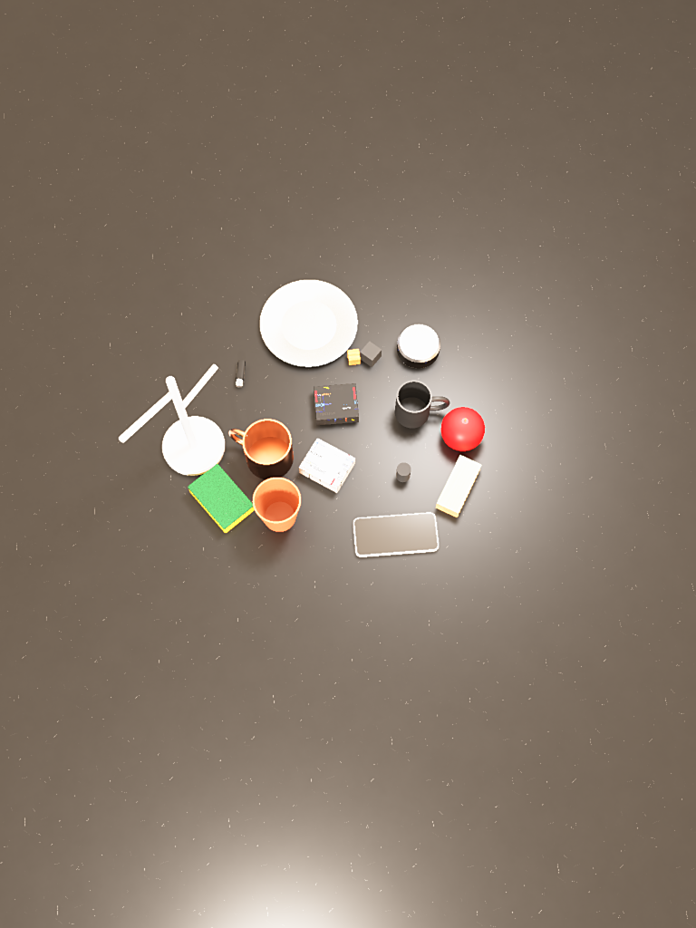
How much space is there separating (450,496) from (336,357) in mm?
364

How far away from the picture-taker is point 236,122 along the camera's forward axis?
234.3cm

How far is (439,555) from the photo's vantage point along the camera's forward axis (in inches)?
78.75

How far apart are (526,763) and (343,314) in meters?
0.930

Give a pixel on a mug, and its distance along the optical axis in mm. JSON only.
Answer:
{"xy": [416, 403], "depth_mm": 2105}

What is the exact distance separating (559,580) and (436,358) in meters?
0.497

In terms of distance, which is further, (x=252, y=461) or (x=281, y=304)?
(x=281, y=304)

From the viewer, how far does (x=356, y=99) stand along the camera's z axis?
2.366 m

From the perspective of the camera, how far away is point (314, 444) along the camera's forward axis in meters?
2.047

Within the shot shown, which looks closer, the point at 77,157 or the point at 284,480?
the point at 284,480

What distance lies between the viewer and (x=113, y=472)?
6.749 ft

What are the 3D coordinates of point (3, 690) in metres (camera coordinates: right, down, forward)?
(-0.612, 0.401, 1.912)

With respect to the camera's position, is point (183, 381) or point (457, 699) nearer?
point (457, 699)

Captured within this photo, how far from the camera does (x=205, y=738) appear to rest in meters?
1.883

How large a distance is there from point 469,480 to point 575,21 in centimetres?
115.4

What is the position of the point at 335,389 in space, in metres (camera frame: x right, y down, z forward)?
(-0.024, -0.145, 2.089)

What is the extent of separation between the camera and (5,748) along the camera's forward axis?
187.7 cm

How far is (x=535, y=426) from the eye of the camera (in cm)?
209.3
